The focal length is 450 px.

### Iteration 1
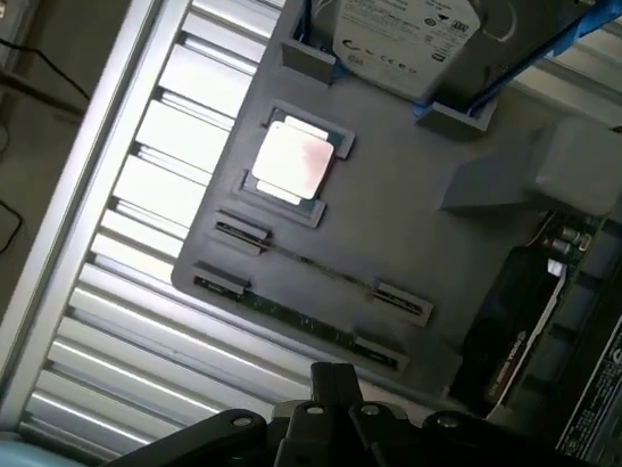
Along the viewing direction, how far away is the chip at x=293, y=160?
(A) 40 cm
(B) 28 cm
B

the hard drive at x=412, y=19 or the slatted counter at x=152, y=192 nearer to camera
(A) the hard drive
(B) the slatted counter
A

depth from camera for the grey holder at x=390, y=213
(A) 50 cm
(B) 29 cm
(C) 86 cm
B


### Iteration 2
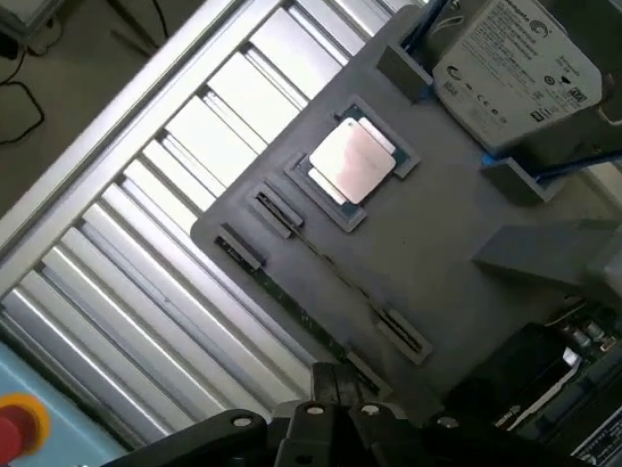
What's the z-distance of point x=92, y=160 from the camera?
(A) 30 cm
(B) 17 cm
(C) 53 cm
A

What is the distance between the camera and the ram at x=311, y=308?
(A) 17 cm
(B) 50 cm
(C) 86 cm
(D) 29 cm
D

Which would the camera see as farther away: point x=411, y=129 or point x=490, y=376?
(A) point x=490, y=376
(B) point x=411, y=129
B

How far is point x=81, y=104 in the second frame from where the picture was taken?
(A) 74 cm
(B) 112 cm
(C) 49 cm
B

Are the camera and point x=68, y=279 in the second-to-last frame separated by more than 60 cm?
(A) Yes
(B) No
B

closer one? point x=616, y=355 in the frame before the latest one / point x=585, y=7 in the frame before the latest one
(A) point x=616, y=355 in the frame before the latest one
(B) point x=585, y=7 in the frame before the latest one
B

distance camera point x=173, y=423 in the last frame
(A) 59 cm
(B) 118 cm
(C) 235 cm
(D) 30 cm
D

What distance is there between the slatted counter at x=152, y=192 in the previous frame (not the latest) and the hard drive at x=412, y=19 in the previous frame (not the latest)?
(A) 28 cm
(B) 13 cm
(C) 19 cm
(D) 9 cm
C

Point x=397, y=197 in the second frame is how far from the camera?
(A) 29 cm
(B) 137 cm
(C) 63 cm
A

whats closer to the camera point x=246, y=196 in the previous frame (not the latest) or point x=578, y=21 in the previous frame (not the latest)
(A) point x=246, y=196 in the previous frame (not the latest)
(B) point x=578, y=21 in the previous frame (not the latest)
B

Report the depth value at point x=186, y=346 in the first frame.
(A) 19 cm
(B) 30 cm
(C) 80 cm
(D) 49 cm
B

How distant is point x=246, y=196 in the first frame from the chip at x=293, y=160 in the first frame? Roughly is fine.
4 cm

